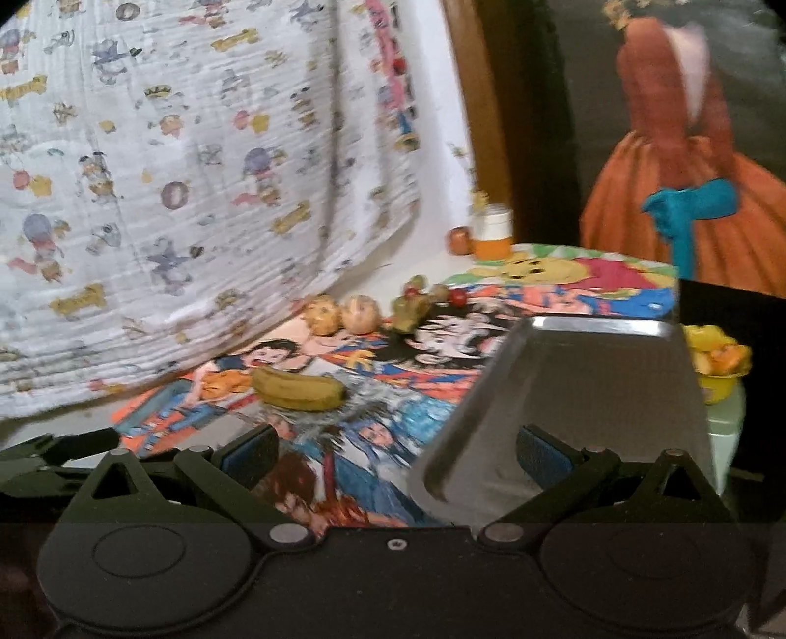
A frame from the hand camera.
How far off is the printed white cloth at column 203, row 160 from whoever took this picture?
~0.364 m
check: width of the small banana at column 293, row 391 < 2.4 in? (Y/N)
Y
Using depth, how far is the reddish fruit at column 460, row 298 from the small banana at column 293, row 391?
~0.268 m
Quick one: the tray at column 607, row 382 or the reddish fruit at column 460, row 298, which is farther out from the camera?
the reddish fruit
